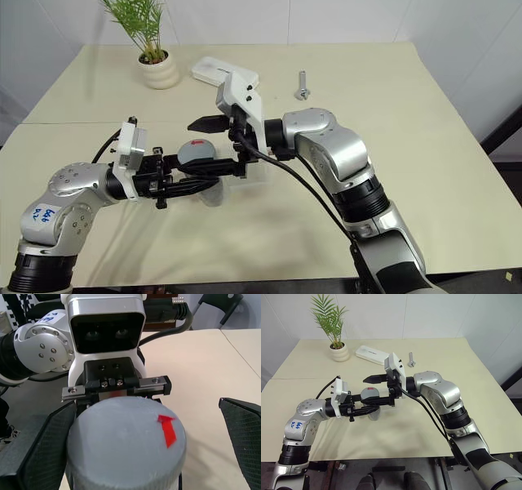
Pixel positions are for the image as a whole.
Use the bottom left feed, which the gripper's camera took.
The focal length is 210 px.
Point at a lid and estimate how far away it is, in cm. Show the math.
Location: (126, 436)
Endpoints: (67, 448), (185, 448)
Apparent size = 185 − 67 = 118 px
Physical size ≈ 4.6 cm
Depth = focal length × physical size ÷ apparent size = 210 × 4.6 ÷ 118 = 8.2 cm
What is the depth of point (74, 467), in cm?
7.8
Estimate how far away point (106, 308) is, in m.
0.112
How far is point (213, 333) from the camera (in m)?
0.628
